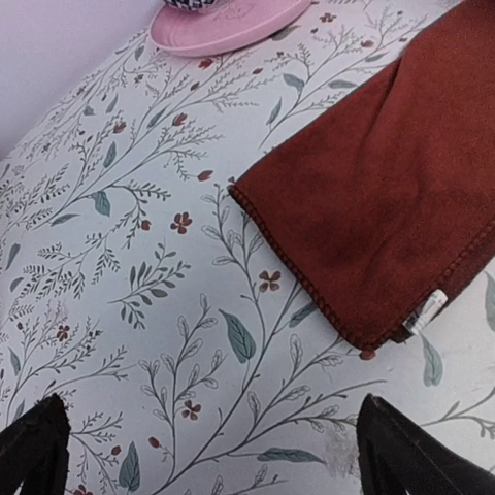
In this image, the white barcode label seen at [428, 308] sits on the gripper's right.
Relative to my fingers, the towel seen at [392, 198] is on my right.
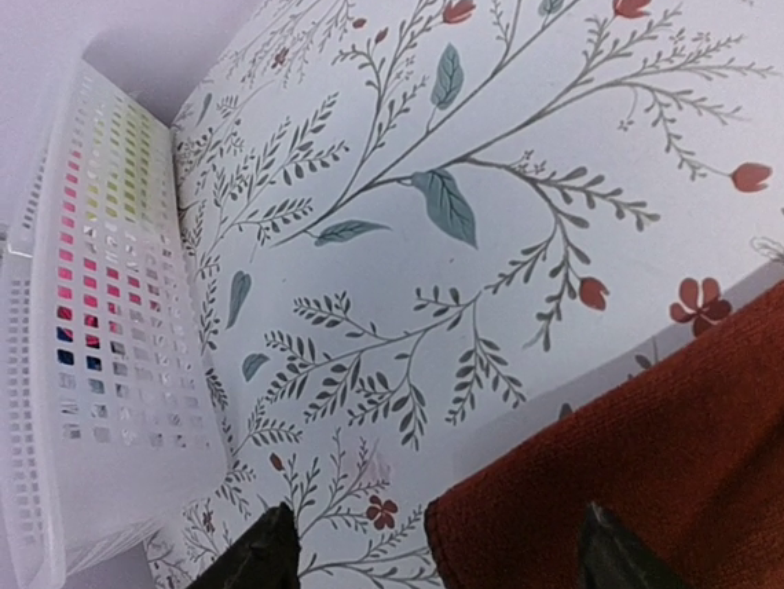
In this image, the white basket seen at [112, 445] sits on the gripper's left.
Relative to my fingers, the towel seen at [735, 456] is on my right.
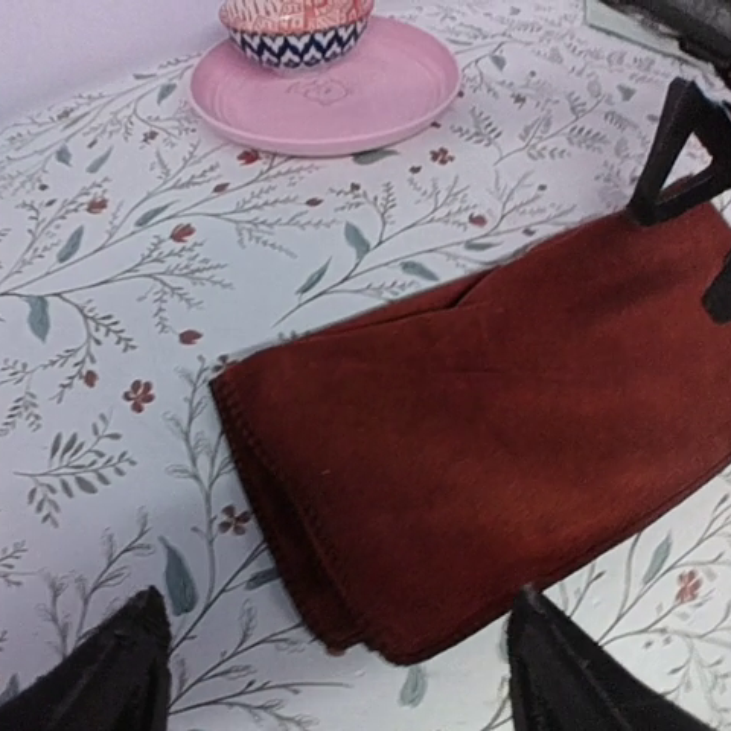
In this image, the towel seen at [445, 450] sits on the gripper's right.
